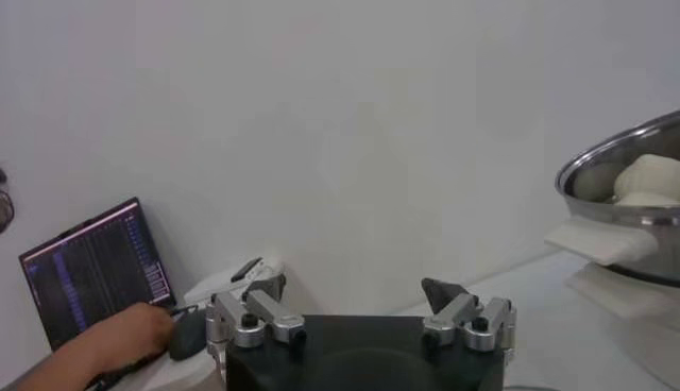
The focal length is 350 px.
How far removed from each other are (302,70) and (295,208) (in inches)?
10.70

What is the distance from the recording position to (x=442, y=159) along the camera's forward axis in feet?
2.197

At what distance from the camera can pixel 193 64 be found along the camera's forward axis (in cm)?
68.7

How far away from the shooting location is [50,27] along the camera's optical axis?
2.313 ft

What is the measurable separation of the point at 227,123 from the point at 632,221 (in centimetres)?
65.0

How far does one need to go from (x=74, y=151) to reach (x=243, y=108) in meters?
0.401

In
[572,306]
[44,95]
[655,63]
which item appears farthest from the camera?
[44,95]

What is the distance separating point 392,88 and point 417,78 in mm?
48

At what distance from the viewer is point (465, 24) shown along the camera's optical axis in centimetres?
61.4

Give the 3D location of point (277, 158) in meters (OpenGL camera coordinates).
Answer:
(-0.129, 0.077, -0.706)

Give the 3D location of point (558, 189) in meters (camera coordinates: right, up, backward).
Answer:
(0.249, 0.008, -0.399)

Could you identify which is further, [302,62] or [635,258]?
[302,62]

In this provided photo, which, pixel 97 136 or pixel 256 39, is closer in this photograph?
pixel 256 39

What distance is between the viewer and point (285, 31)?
2.146 ft

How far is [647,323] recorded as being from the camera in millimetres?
340

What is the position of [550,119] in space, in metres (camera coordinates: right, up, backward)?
(0.382, 0.141, -0.632)

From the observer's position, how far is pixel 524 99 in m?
0.630

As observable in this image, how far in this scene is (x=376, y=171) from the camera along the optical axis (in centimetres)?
68.8

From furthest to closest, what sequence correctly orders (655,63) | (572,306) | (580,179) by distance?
(655,63), (572,306), (580,179)

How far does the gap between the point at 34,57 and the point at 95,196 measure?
0.305 meters

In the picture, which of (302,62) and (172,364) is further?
(302,62)

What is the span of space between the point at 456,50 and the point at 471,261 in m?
0.406

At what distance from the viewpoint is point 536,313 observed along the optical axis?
1.811 ft
